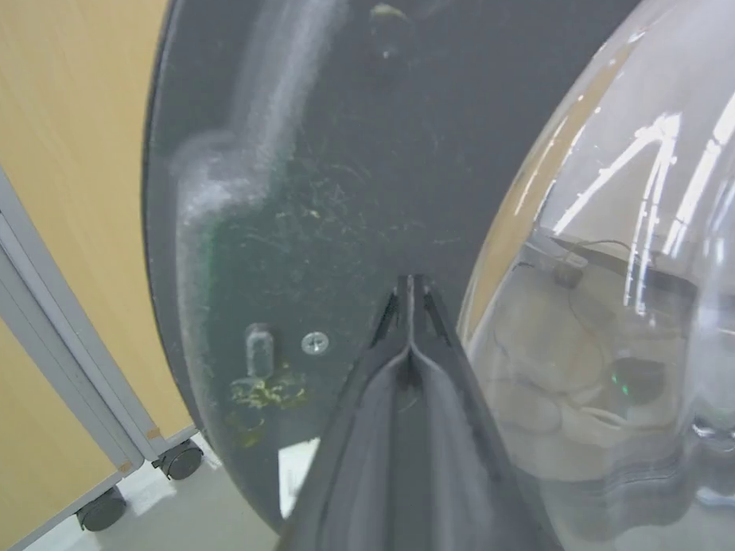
Can you tell how far the spot at [117, 401] is from the camera?
Answer: 65.2 centimetres.
Measure the spot at [127, 313] to the spot at [117, 401], straight line.
Answer: 14.6 centimetres.
In this picture, how far from the camera is the spot at [44, 335]?
Answer: 57.0 centimetres.
Am I right that the spot at [127, 313] is closer to the camera than the spot at [33, 218], or not?
Answer: No.
What is the Euclidean distance between the spot at [46, 56] and the spot at [33, 218]?
Answer: 19.7 centimetres.
Tell me if the spot at [163, 444] is farther away than the spot at [86, 381].
Answer: Yes.
dist the spot at [44, 335] to the spot at [86, 381]?
Answer: 9.2 centimetres.
